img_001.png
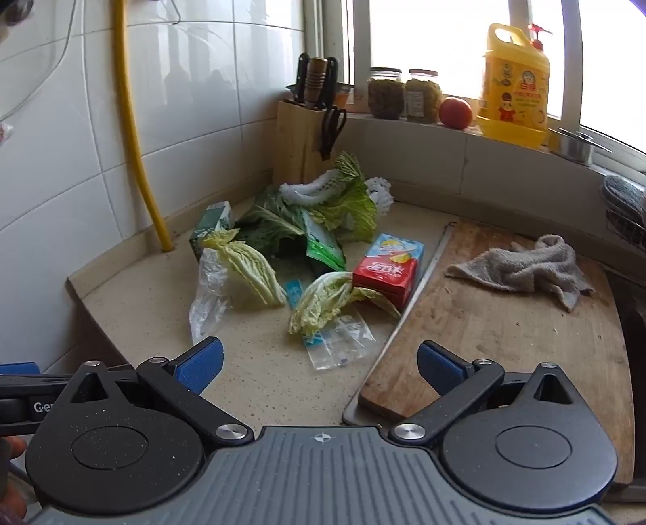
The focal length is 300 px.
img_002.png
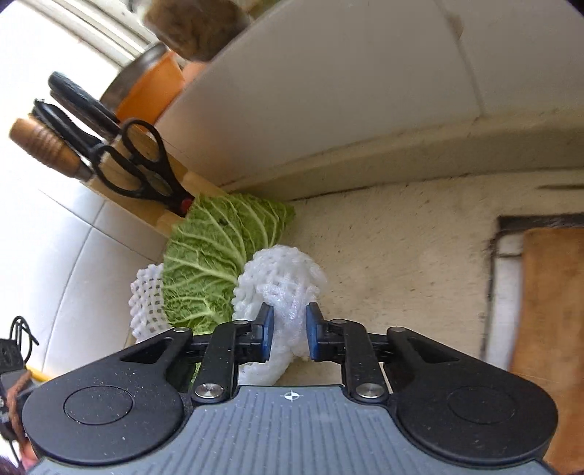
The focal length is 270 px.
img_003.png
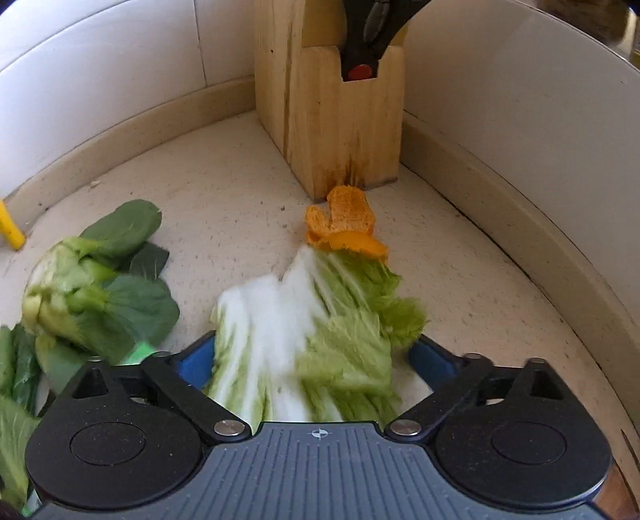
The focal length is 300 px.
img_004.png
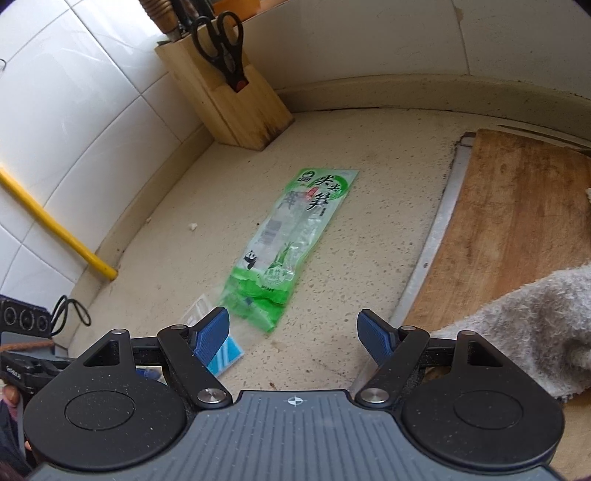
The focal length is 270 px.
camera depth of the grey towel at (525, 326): 8.7 cm.
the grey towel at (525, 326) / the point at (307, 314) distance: 14.1 cm.
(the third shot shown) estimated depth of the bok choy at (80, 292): 11.3 cm.
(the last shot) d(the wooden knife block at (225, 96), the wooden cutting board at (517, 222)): 34.4 cm.
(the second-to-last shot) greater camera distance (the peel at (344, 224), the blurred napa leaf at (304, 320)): The peel.
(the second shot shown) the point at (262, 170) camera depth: 29.0 cm.
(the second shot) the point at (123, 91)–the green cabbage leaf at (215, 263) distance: 23.2 cm.
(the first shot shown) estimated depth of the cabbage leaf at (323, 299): 32.8 cm.
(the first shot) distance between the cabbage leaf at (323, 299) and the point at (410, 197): 36.5 cm.
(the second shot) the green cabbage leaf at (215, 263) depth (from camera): 17.9 cm.
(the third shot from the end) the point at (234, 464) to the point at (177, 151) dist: 33.5 cm.
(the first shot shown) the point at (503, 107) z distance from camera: 40.3 cm.
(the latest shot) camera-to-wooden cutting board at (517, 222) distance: 12.5 cm.
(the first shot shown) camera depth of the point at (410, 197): 58.8 cm.
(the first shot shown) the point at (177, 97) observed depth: 42.6 cm.
